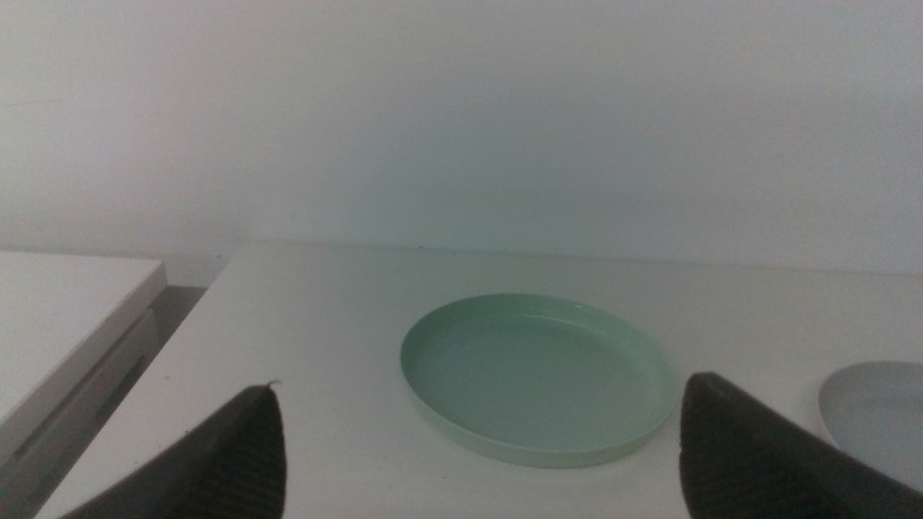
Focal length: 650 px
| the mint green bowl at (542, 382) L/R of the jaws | Right. |
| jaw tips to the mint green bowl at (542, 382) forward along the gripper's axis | 0.30 m. |
